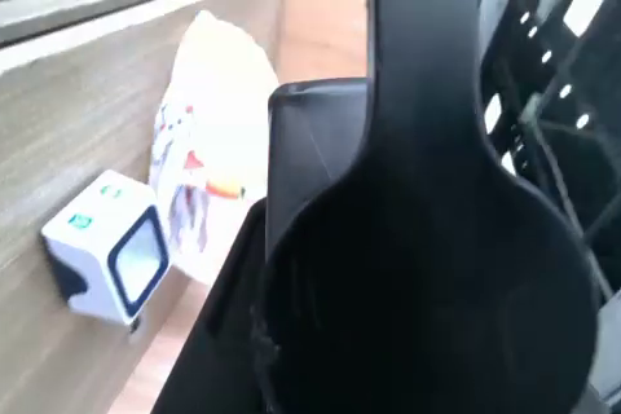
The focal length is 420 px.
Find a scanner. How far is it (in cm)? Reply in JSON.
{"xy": [109, 246], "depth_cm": 35.6}
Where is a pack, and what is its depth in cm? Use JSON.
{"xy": [212, 136], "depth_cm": 49.6}
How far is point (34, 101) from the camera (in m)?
0.300
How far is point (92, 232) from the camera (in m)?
0.353
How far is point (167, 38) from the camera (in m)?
0.454
